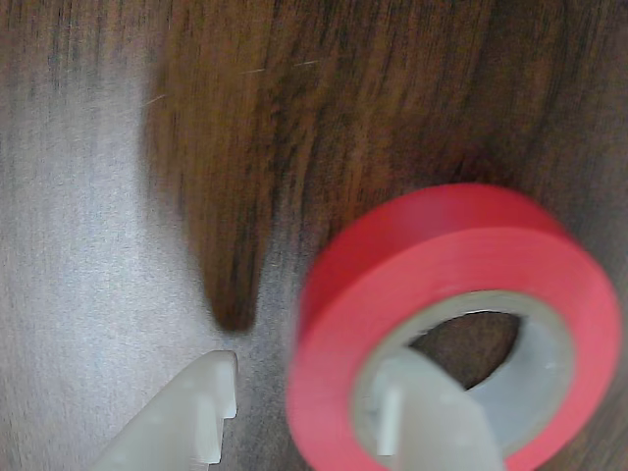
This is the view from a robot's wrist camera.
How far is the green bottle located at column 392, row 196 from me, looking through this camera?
I can't see the green bottle here.

What depth does the camera see the dark wood table located at column 294, row 97 at?
Maybe 0.111 metres.

What's the z-distance of the point at column 342, row 100 from the camera?
I'd say 0.111 metres.

